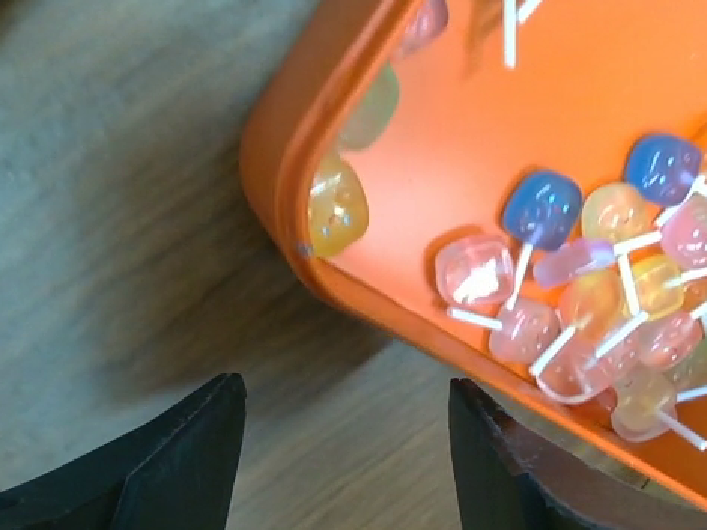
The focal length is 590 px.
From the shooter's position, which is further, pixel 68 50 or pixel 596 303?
pixel 596 303

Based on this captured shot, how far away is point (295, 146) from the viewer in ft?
0.35

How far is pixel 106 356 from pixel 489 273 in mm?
106

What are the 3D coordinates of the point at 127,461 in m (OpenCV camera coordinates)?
(-0.034, 0.030, 0.088)

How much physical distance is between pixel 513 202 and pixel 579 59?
1.69 inches

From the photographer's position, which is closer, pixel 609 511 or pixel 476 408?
pixel 609 511

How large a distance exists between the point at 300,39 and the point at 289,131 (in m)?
0.04

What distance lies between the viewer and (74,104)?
132 millimetres

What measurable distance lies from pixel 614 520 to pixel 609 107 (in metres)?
0.14

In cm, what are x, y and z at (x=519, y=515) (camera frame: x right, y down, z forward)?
(2.3, 3.4, 7.7)

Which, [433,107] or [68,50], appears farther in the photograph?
[433,107]

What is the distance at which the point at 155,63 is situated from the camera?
134mm

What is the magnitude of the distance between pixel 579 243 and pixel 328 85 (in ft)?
0.34

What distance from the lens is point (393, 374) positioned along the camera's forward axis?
0.577 ft

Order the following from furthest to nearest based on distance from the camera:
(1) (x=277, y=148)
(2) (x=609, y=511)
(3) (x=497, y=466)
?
(1) (x=277, y=148) → (3) (x=497, y=466) → (2) (x=609, y=511)

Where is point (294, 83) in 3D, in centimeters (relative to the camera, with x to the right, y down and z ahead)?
(-1.2, -3.7, 12.3)

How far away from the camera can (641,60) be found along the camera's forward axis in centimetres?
16.6

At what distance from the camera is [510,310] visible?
6.89 inches

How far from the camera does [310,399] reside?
0.17 m

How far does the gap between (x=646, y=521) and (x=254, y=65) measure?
0.12 metres

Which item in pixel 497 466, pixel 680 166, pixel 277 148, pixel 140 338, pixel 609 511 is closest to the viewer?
pixel 609 511

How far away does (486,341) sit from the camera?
0.581 ft

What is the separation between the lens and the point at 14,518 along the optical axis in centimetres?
6.3
